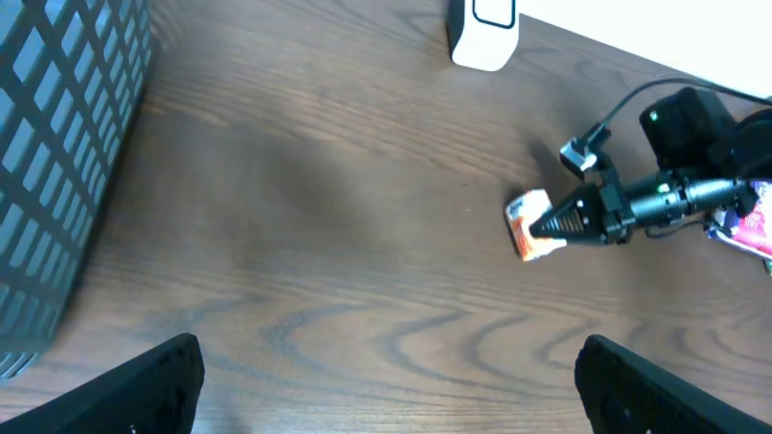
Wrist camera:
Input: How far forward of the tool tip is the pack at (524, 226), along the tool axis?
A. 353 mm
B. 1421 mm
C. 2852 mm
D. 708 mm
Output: A
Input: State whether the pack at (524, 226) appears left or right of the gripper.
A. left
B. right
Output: B
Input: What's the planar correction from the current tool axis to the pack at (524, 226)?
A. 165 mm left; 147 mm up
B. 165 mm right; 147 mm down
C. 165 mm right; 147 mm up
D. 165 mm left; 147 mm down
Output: B
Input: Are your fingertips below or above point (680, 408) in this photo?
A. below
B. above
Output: B
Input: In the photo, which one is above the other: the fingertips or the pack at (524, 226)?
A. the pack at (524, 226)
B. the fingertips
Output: A
